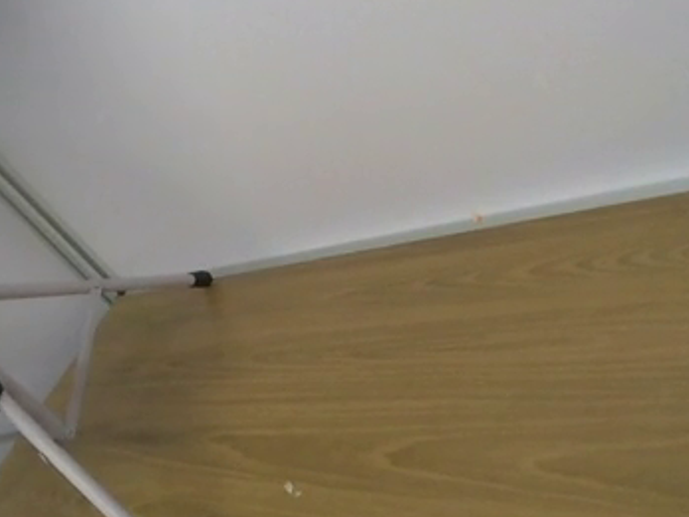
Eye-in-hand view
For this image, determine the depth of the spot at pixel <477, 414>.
51.2 centimetres.

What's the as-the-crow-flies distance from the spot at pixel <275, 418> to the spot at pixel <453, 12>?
33.5 centimetres.

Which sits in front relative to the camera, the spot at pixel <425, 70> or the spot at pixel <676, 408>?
The spot at pixel <676, 408>.

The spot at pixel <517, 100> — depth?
60.2 centimetres.

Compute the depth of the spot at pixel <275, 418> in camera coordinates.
62.8 centimetres.

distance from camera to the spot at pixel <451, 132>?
64.6 centimetres.

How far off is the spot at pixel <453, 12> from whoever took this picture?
57.1 centimetres.

